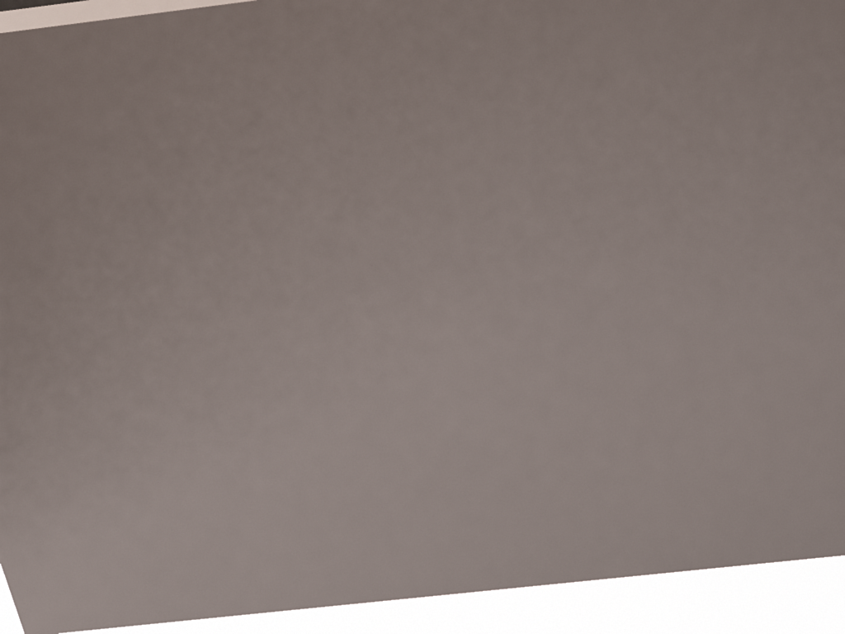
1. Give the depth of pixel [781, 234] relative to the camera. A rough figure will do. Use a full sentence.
Relative to the camera, pixel [781, 234] sits at a depth of 278 mm.
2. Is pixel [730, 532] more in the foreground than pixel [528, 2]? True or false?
false
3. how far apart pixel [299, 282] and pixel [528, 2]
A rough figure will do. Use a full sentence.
The distance of pixel [299, 282] from pixel [528, 2] is about 62 mm.
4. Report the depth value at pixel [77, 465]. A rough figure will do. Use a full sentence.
The distance from the camera to pixel [77, 465] comes out to 304 mm.
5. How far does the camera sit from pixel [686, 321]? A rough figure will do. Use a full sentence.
The distance between the lens and pixel [686, 321] is 287 mm.
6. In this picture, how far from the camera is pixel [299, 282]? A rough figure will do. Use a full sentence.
Pixel [299, 282] has a depth from the camera of 284 mm.
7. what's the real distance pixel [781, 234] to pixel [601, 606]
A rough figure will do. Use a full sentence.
From pixel [781, 234] to pixel [601, 606] it is 78 mm.
